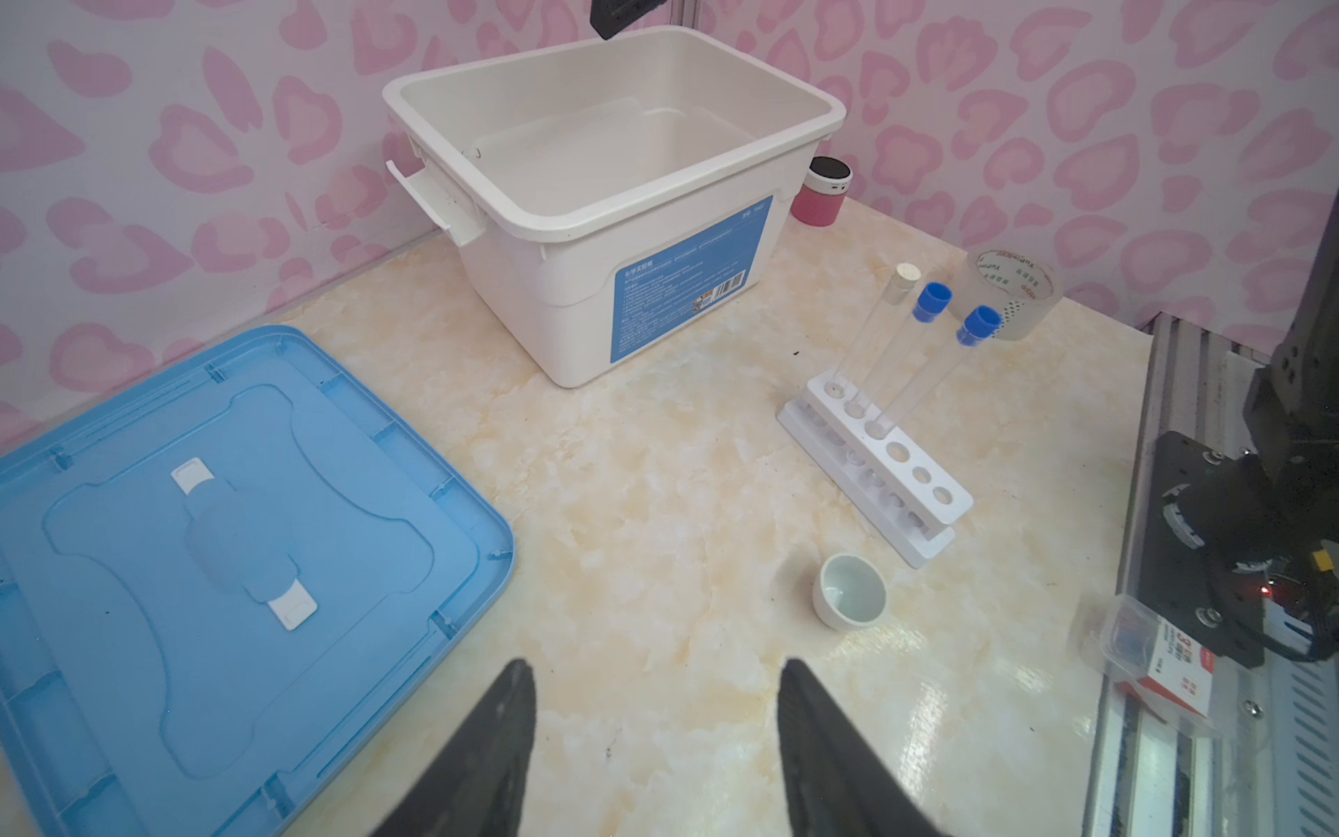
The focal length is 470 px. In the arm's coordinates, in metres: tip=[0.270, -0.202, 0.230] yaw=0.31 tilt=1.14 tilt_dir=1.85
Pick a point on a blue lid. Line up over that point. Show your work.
Blue lid: at (253, 559)
Going straight down, the gripper lands at: (620, 772)
Gap right in the image ~ -0.251 m
Gap up in the image ~ 0.111 m
Image right, in the arm's axes = (cos(yaw), sin(yaw)) = (cos(0.31), sin(0.31)) = (0.952, 0.305)
Image up, in the arm's axes = (-sin(yaw), cos(yaw)) = (-0.305, 0.952)
Move = gap right * image right + gap up * image up = -0.251 * (0.952, 0.305) + 0.111 * (-0.305, 0.952) = (-0.273, 0.029) m
Target = tip + move = (0.270, -0.202) + (-0.273, 0.029) = (-0.003, -0.173) m
Length of the move = sqrt((-0.273)**2 + 0.029**2) = 0.275 m
Lined up before the move (within 0.02 m)? 0.275 >= 0.02, so no
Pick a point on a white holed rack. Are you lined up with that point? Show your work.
White holed rack: at (904, 492)
Going straight down, the gripper lands at: (620, 772)
Gap right in the image ~ 0.198 m
Gap up in the image ~ 0.151 m
Image right, in the arm's axes = (cos(yaw), sin(yaw)) = (cos(0.31), sin(0.31)) = (0.952, 0.305)
Image up, in the arm's axes = (-sin(yaw), cos(yaw)) = (-0.305, 0.952)
Move = gap right * image right + gap up * image up = 0.198 * (0.952, 0.305) + 0.151 * (-0.305, 0.952) = (0.142, 0.204) m
Target = tip + move = (0.270, -0.202) + (0.142, 0.204) = (0.412, 0.002) m
Length of the move = sqrt(0.142**2 + 0.204**2) = 0.249 m
Lined up (within 0.02 m)? 0.249 >= 0.02, so no
